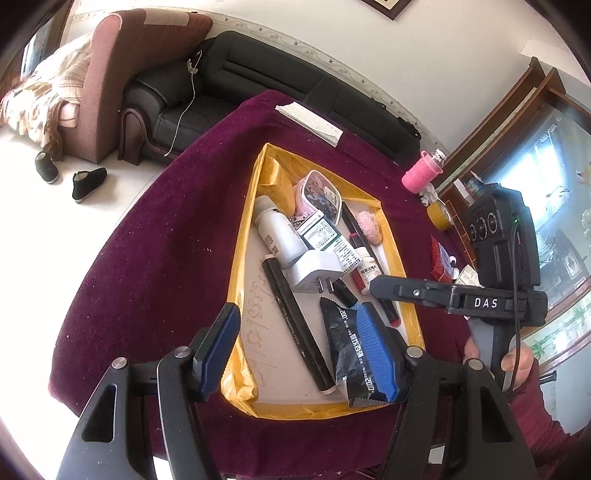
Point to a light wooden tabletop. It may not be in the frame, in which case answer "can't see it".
can't see it

Locate the yellow-edged tray and estimate the distance from the camera (cm). It may not be in the frame, in which case answer "can't see it".
(x=242, y=259), 16 cm

The pink fluffy ball is less than 20 cm from camera, true? (yes/no)
It may not be in the frame, in which case answer "can't see it".
no

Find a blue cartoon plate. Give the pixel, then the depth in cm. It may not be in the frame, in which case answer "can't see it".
can't see it

Need to know how much deeper point (x=463, y=267) is than the white tube at (x=275, y=231). Give it in cm. No need to be exact. It may not be in the frame, in which case answer "can't see it".
38 cm

